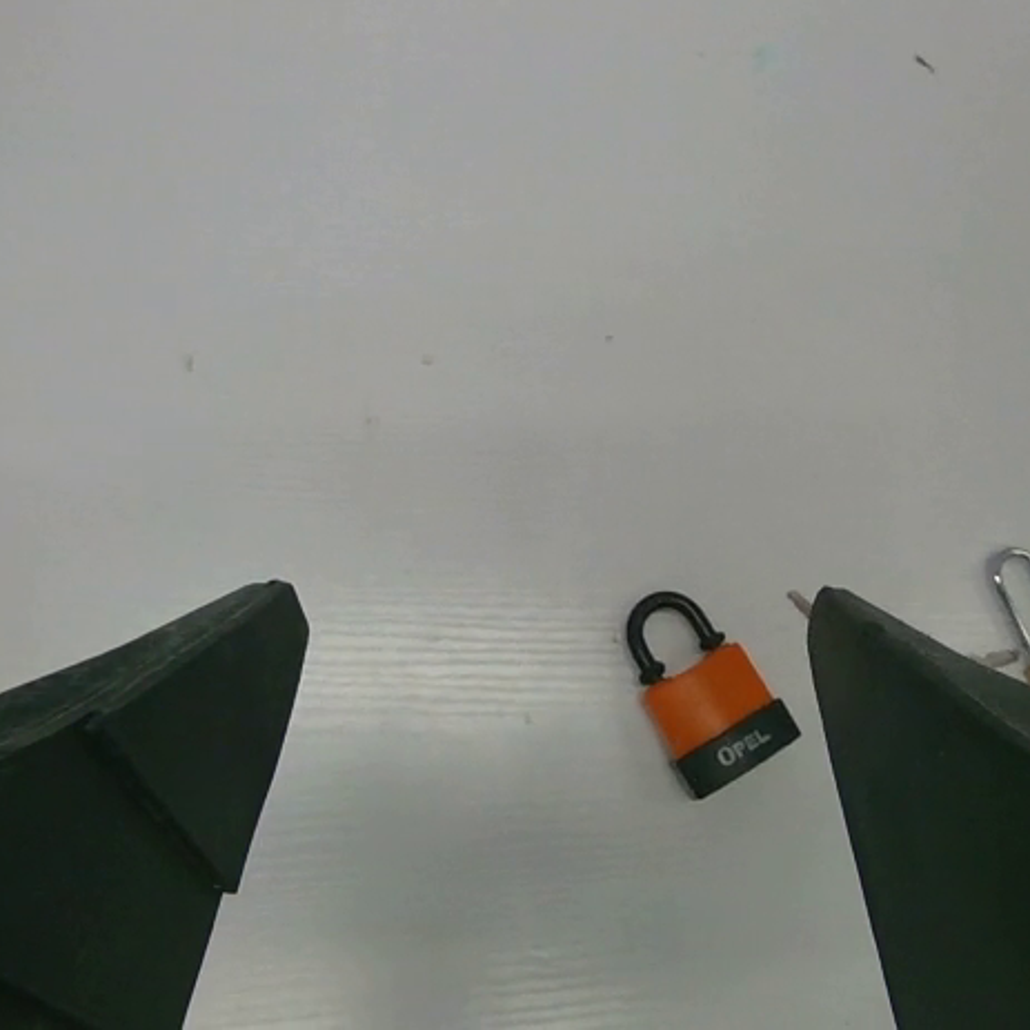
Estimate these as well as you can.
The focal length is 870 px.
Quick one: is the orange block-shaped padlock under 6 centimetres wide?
Yes

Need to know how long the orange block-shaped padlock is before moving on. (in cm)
7.2

